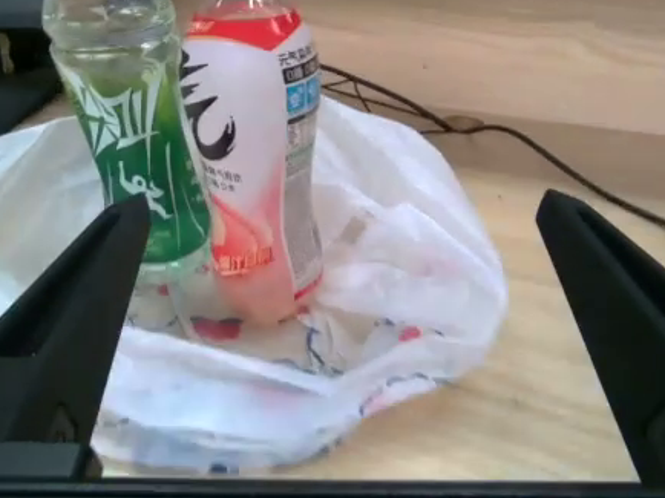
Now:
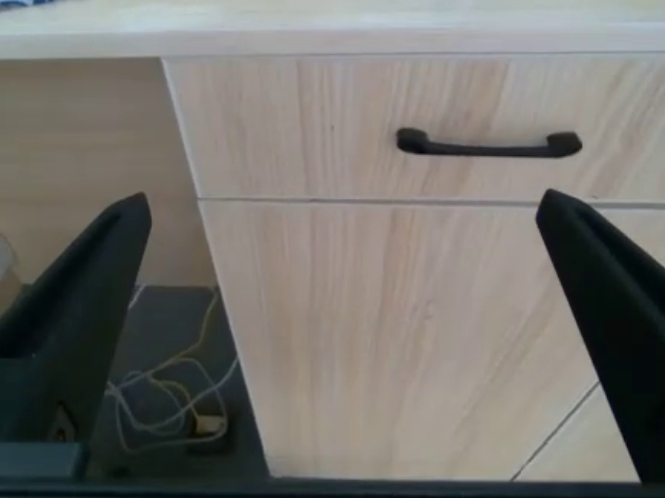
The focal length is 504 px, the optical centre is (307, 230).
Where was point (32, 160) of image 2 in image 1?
hidden
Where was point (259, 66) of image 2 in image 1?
out of view
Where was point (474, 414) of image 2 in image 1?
out of view
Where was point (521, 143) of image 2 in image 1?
out of view
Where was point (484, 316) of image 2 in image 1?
out of view
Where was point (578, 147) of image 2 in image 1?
out of view
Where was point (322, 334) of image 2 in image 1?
out of view
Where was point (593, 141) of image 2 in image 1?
out of view
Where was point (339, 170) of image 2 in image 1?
out of view
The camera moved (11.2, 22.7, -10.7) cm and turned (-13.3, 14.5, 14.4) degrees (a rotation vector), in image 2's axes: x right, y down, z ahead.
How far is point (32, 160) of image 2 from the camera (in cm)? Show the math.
Same point in image 1: hidden, so can't triangulate
Depth by eye ≈ 102.0 cm
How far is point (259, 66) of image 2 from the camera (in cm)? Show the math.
Same point in image 1: out of view, so can't triangulate
Depth by eye ≈ 32.9 cm
